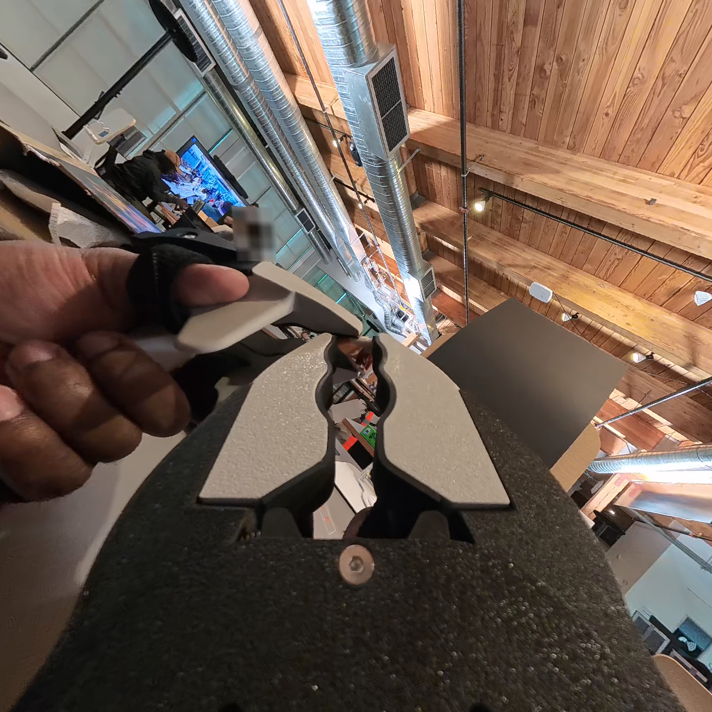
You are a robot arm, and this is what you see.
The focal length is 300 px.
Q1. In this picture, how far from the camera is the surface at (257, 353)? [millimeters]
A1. 161 mm

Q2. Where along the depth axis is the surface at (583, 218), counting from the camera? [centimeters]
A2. 278.3 cm

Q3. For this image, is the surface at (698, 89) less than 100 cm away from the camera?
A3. nope

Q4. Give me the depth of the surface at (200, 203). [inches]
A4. 105.1 in

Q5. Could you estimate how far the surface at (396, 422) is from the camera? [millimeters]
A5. 83 mm

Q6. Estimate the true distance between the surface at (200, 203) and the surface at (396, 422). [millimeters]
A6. 3249 mm

